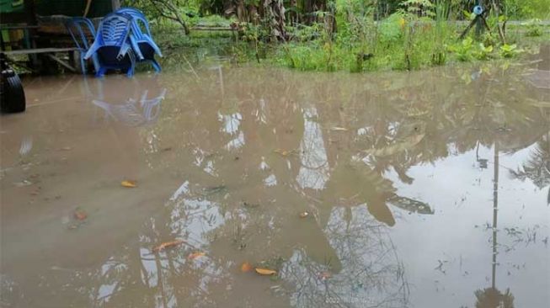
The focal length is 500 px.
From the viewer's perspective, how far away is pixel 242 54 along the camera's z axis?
10062 millimetres

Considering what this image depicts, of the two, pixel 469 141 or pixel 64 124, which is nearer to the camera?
pixel 469 141

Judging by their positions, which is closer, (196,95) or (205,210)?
(205,210)

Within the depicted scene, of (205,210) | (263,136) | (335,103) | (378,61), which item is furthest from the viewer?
(378,61)

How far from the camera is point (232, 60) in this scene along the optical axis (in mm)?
9977

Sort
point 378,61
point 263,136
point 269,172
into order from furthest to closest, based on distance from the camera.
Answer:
point 378,61
point 263,136
point 269,172

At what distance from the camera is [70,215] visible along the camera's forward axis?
310cm

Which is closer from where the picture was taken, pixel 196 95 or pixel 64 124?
pixel 64 124

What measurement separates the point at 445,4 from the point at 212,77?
4678mm

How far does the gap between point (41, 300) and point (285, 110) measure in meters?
3.82

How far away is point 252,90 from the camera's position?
6.95m

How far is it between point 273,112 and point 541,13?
1378 cm

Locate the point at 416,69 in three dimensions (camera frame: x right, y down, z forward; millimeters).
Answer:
(2208, -1321, 7867)

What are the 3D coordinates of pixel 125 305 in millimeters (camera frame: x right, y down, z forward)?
(-665, 675, 2250)

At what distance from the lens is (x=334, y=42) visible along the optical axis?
30.3 feet

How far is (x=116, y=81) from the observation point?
26.8 feet

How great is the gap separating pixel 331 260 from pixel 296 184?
1042 millimetres

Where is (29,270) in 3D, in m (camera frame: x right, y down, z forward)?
(-1.23, 0.58, 2.52)

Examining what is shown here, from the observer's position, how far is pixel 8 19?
924 centimetres

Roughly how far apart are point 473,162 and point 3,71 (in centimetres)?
518

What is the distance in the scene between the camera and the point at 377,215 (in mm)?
3061

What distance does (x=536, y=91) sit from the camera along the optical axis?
6141 millimetres

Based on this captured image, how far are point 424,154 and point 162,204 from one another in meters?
2.12
